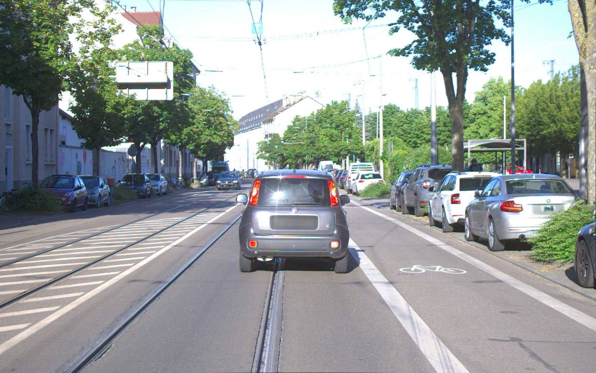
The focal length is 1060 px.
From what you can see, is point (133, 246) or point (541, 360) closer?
point (541, 360)

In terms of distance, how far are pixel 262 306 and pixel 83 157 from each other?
50.1 m

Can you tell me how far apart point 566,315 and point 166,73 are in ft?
151

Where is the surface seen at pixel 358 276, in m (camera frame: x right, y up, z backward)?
(0.88, -1.32, -15.19)

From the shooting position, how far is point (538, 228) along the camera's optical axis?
19.1m

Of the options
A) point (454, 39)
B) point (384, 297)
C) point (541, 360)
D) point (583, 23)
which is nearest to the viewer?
point (541, 360)

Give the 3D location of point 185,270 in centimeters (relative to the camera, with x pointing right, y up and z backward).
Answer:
(-167, -131, -1603)

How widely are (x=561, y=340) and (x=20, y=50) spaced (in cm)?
3258

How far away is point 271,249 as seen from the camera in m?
14.7

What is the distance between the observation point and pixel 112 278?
588 inches

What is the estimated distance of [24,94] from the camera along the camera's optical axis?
4819 centimetres

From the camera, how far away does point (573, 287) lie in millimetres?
14494

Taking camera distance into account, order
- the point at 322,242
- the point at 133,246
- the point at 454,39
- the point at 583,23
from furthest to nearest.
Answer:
1. the point at 454,39
2. the point at 133,246
3. the point at 583,23
4. the point at 322,242

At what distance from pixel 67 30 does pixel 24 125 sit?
30.5 ft

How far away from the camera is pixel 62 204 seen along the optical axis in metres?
39.7

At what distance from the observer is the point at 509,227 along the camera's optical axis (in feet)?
63.2

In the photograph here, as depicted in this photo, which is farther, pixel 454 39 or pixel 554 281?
pixel 454 39

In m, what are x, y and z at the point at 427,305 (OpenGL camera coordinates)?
(1.51, -1.40, -12.23)

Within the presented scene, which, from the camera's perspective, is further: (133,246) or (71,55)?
(71,55)

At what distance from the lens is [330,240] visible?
578 inches

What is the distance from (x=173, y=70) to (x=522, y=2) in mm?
22140

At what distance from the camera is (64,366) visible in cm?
826

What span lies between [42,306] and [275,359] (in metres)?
4.33
